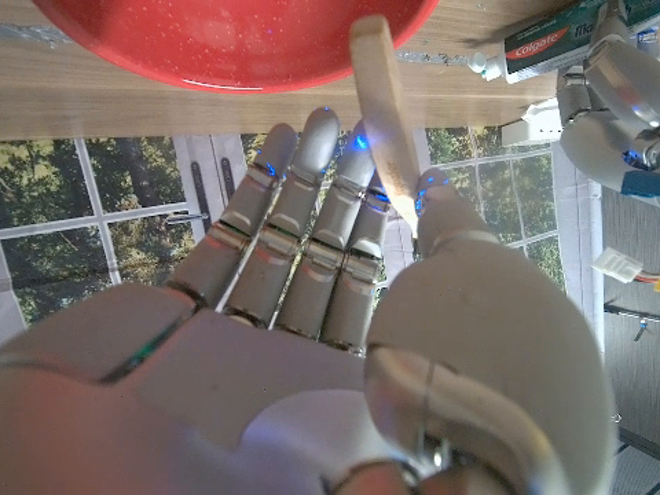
Query: Farther one, pixel (147, 117) or pixel (143, 59)? Answer in a sentence.
Result: It would be pixel (147, 117).
Query: What distance is pixel (189, 66) from the camera at in millimetres? Tell me briefly.
Result: Maybe 185 mm.
Query: Work out how far pixel (10, 263) is from the camera's viewpoint. In millimetres, please. Tell me briefly.
Result: Approximately 423 mm.
Query: Pixel (259, 135) vs pixel (11, 59), which is nearer the lens? Tell me briefly.
Result: Pixel (11, 59).
Query: How far does pixel (29, 138) lie from the point of view of this shot in millimetres? Answer in a sentence.
Result: That's 410 mm.
